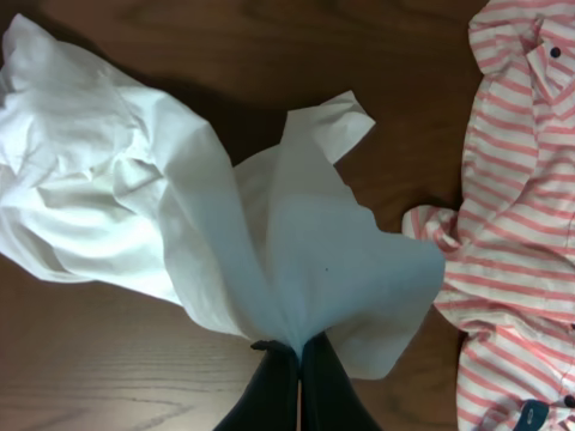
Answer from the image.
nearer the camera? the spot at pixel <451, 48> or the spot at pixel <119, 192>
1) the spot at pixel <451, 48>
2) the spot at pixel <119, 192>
2)
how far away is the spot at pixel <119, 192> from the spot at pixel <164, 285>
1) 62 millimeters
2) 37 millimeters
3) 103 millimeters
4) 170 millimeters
3)
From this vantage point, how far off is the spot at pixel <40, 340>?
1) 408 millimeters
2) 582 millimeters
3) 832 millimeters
1)
